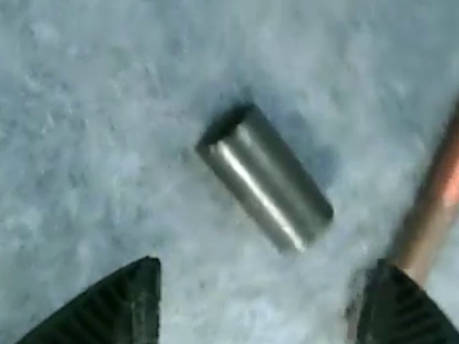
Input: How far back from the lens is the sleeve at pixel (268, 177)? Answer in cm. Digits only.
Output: 13.4
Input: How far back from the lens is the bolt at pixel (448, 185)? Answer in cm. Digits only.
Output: 14.0
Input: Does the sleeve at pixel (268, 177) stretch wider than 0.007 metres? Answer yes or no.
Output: yes
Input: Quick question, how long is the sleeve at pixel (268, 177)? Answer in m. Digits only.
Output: 0.038
